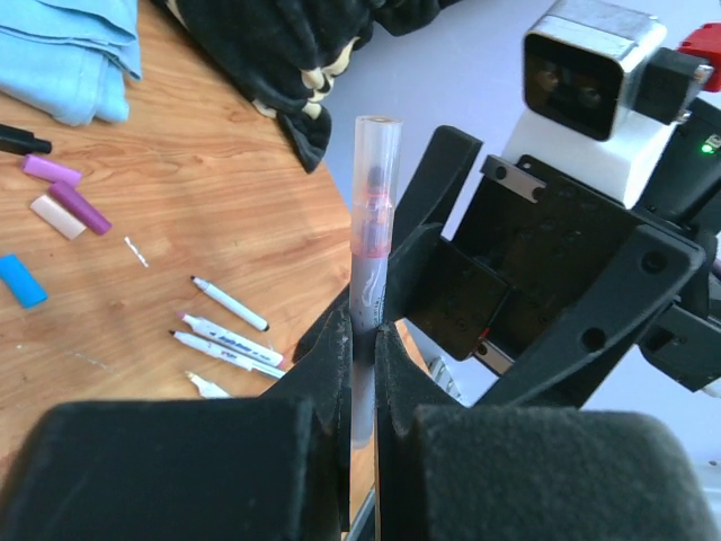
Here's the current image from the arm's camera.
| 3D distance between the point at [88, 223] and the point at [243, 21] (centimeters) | 27.4 |
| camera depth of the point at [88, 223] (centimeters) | 29.4 |
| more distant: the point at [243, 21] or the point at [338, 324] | point at [243, 21] |
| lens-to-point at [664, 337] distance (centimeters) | 23.6 |
